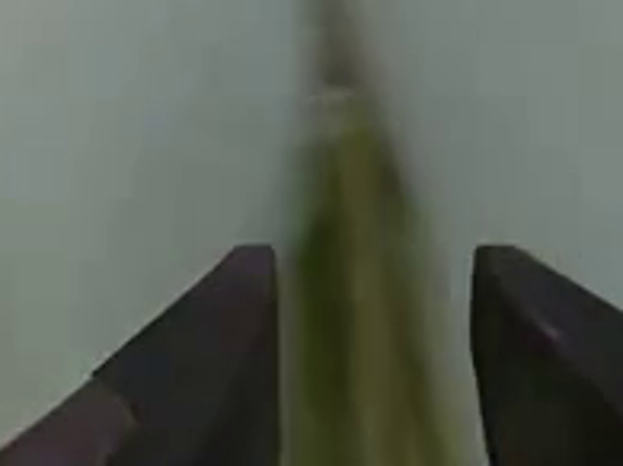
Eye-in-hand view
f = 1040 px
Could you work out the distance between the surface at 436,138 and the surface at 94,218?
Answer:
~2.9 inches
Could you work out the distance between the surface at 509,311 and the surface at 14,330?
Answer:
~5.0 inches
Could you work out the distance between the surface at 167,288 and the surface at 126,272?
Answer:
~0.4 inches
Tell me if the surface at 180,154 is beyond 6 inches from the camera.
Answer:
yes
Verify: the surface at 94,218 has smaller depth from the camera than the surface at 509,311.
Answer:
no
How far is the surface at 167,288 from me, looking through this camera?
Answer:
~8.0 inches
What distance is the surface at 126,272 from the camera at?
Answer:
~7.9 inches
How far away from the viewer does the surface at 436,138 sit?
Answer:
~8.6 inches
